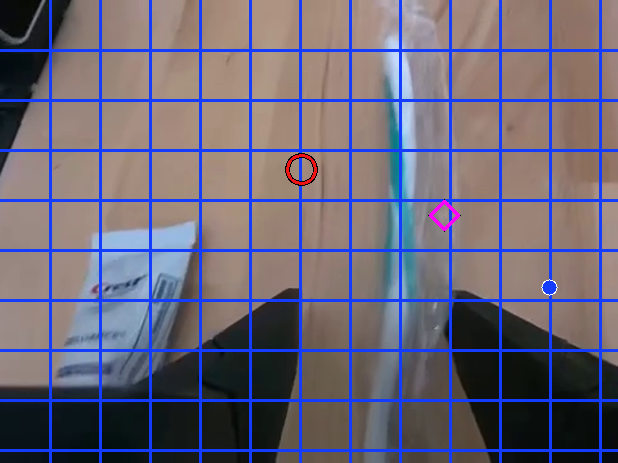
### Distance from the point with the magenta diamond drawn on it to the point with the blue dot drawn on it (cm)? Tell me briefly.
Around 3.3 centimetres.

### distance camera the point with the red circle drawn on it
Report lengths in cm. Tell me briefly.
The point with the red circle drawn on it sits about 13.0 centimetres away.

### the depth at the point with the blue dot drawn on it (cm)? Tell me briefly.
I'd say 10.2 centimetres.

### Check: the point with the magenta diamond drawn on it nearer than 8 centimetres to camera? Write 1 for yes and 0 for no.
0

